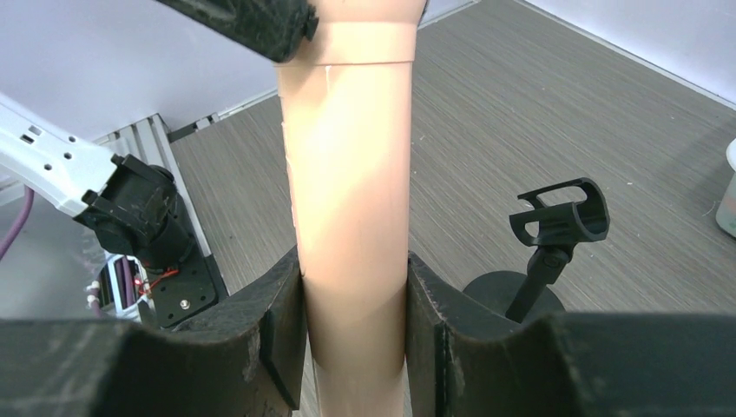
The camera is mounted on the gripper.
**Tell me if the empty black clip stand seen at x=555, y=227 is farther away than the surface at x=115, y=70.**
No.

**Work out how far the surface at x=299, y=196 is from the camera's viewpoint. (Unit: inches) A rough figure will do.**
4 in.

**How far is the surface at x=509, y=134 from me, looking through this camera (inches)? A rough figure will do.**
21 in.

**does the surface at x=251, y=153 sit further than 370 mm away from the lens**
Yes.

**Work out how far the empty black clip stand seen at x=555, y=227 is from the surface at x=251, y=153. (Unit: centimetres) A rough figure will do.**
47 cm.

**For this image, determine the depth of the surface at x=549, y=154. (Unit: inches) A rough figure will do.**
20 in.

